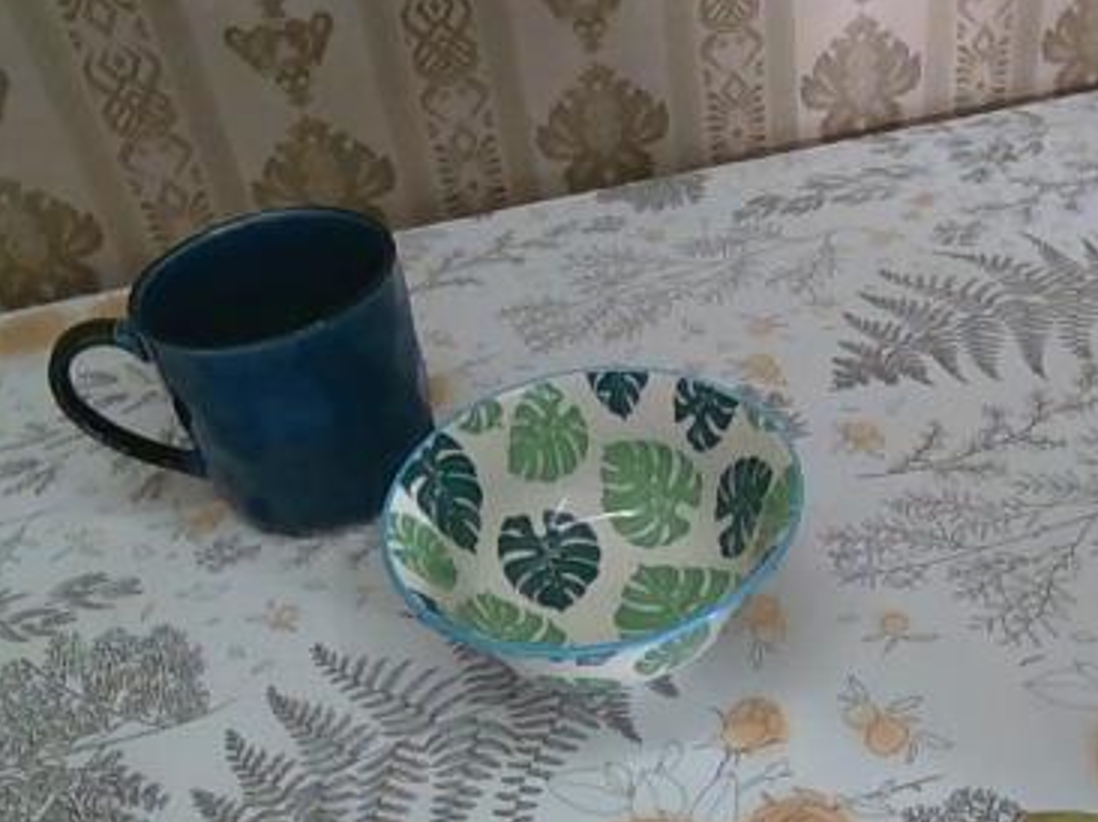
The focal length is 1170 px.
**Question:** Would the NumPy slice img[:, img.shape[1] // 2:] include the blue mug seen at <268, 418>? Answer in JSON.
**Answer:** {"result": "no"}

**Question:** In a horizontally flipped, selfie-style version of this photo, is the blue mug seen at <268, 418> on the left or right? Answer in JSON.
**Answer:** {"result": "right"}

